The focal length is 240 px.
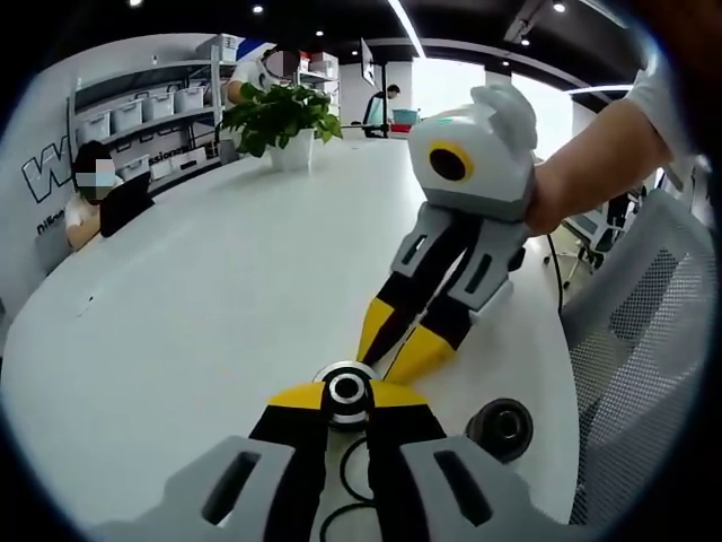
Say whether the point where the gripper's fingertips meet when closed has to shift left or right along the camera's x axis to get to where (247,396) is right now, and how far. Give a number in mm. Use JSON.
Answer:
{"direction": "left", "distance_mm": 76}

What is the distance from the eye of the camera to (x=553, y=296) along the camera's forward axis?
20.4 centimetres

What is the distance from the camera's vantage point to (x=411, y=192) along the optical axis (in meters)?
0.455

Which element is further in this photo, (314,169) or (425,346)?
(314,169)

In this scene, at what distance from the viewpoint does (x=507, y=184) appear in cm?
10.2

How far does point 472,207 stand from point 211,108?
2508 millimetres

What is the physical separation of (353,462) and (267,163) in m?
0.985

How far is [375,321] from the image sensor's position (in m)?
0.152

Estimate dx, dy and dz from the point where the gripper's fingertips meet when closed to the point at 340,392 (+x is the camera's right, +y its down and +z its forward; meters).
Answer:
(-0.013, 0.007, 0.007)

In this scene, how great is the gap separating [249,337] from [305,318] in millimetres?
49

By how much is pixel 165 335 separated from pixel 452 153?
270 millimetres

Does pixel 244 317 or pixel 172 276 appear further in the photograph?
pixel 172 276

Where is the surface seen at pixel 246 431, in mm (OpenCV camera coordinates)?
(-68, 96, 113)

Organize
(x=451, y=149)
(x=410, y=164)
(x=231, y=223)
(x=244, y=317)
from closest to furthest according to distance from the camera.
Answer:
(x=451, y=149)
(x=244, y=317)
(x=231, y=223)
(x=410, y=164)

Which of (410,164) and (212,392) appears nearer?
(212,392)

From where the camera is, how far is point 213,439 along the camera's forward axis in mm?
104

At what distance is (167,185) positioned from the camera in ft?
5.209

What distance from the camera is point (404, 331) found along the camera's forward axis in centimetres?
16.4

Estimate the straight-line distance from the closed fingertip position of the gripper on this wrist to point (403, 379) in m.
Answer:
0.025

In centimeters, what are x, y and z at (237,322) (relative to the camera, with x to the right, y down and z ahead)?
(-10.3, 4.1, 18.6)

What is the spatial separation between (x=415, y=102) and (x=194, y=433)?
5.678m

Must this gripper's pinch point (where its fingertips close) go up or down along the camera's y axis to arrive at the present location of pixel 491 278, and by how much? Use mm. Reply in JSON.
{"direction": "up", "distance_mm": 57}

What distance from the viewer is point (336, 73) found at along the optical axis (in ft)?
10.838

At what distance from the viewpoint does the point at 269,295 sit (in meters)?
0.215

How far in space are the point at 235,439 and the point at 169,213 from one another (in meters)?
0.625

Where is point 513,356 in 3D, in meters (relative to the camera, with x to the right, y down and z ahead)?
(0.125, 0.064, 0.152)

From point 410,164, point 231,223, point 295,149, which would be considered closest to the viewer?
point 231,223
